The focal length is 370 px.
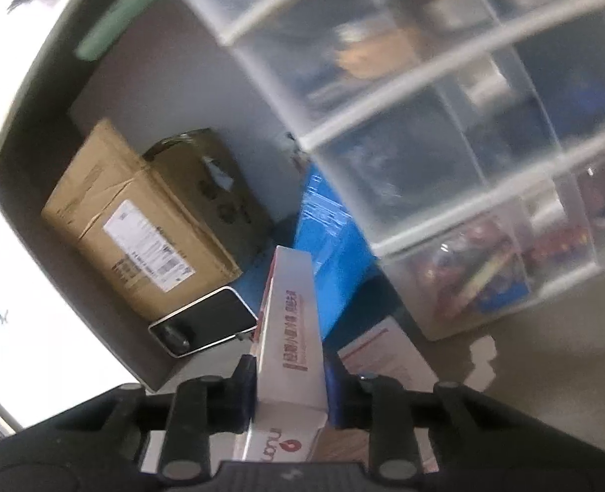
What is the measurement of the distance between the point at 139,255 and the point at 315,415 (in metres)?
0.423

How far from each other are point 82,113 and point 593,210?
739mm

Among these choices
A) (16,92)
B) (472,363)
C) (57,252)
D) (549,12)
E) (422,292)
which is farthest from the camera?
(57,252)

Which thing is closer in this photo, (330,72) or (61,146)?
(330,72)

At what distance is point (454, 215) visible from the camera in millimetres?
221

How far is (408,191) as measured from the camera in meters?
0.229

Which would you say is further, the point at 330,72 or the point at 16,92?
the point at 16,92

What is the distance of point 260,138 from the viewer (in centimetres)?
51.2

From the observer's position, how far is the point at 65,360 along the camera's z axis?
1085 mm

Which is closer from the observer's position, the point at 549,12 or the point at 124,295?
the point at 549,12

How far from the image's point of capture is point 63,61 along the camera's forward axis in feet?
1.147

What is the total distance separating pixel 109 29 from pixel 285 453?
1.373ft

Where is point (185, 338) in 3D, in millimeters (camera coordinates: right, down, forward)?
(-179, 139, 533)

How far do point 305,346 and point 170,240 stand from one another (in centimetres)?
34.4

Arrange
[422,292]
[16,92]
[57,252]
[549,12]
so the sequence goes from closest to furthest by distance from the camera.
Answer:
[549,12] → [422,292] → [16,92] → [57,252]

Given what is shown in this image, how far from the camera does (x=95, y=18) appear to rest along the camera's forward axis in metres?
0.306

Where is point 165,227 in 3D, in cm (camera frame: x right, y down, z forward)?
(-16.4, -2.3, 42.2)

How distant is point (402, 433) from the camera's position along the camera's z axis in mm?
66

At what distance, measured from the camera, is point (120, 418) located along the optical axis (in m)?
0.068

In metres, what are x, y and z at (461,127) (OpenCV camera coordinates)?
(0.094, -0.072, 0.197)

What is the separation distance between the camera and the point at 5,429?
77.14 inches

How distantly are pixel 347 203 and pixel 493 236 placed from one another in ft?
0.333

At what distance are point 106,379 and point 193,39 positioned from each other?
1059 mm
